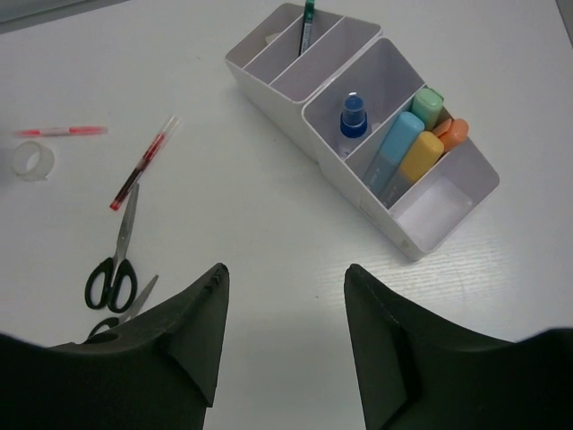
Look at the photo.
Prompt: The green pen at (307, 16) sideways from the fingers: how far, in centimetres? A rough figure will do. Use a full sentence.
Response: To be in line with the green pen at (307, 16), the fingertips should slide 2 centimetres right.

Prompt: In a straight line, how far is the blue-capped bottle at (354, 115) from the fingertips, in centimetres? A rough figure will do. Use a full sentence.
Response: Measured at the fingertips, my distance to the blue-capped bottle at (354, 115) is 17 centimetres.

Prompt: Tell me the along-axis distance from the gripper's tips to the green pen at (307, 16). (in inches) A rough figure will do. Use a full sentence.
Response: The gripper's remaining advance to be level with the green pen at (307, 16) is 11 inches.

